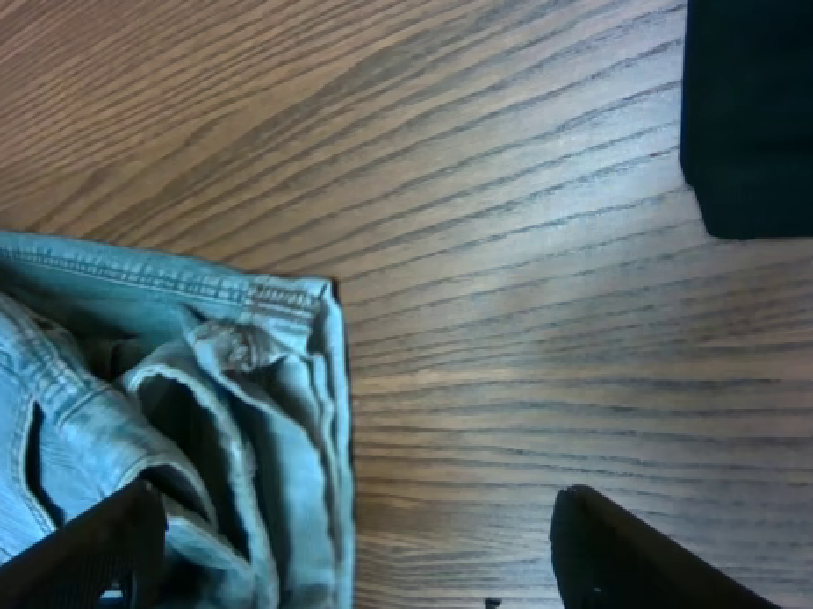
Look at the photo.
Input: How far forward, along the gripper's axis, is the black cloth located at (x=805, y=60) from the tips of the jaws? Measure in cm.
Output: Along the gripper's pointing direction, the black cloth located at (x=805, y=60) lies ahead of the fingertips by 9.0 cm.
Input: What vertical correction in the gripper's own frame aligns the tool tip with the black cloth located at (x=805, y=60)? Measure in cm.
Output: The up/down offset of the black cloth located at (x=805, y=60) from the tool axis, in the end effector's frame, is 6.8 cm up.
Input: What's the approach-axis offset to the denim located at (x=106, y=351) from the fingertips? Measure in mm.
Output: Along the tool axis, the denim located at (x=106, y=351) sits beyond the tool tip by 162 mm.
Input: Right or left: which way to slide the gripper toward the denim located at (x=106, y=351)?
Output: To bring the tool in line with the denim located at (x=106, y=351), nudge it left.
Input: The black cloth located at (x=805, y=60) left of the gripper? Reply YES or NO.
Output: NO
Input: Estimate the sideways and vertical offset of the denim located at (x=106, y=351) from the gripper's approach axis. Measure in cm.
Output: In the gripper's own frame, pointing the fingers straight at the denim located at (x=106, y=351) calls for a shift of 11.9 cm left and 6.0 cm down.
